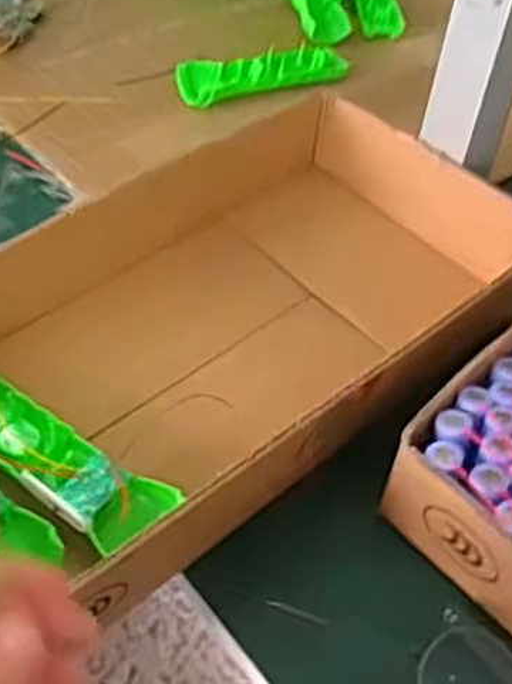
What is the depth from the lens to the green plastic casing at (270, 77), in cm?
77.5
